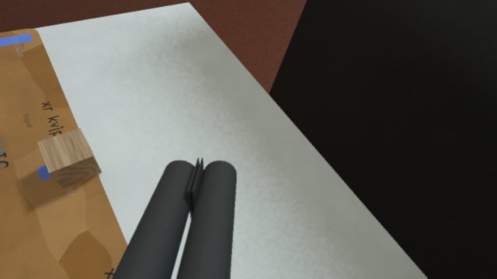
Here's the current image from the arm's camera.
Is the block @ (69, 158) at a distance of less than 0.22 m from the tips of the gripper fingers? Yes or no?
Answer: Yes.
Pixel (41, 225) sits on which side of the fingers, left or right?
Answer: Left, no doubt.
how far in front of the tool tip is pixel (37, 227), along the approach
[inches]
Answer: Approx. 2.0 in.
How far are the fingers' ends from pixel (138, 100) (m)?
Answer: The gap is 0.205 m.
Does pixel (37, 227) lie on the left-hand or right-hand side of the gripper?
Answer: Hmm, left.
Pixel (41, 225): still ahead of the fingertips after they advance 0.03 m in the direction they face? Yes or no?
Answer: Yes.
